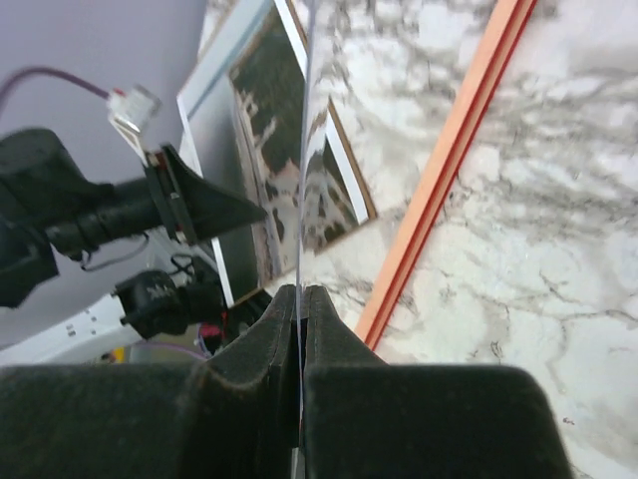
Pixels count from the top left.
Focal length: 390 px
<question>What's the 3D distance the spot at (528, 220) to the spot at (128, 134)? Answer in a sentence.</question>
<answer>It's about 36.3 centimetres.</answer>
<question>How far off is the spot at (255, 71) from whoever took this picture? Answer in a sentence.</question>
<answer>The camera is 54.0 centimetres from the spot at (255, 71).</answer>
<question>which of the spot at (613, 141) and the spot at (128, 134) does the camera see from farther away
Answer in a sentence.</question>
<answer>The spot at (128, 134) is the more distant one.</answer>
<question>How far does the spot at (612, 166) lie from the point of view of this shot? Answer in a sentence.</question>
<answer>It's about 26.8 centimetres away.</answer>
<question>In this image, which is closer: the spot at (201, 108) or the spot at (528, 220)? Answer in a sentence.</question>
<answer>The spot at (528, 220) is closer to the camera.</answer>
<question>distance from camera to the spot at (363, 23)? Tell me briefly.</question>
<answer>About 41.3 centimetres from the camera.</answer>
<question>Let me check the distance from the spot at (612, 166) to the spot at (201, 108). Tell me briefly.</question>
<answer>Roughly 57.5 centimetres.</answer>
